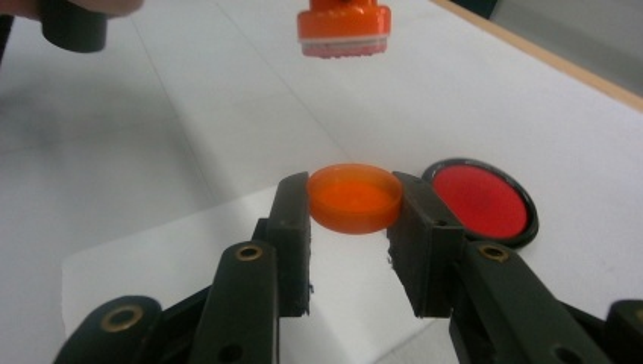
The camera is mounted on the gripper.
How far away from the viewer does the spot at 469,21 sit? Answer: ~44.5 centimeters
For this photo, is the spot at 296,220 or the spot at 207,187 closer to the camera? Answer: The spot at 296,220
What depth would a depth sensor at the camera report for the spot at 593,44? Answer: ~122.8 centimeters
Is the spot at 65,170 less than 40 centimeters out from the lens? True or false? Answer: True
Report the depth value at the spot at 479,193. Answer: ~19.6 centimeters
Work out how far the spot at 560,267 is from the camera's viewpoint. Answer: ~18.0 centimeters
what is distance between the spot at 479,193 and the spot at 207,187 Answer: ~16.1 centimeters
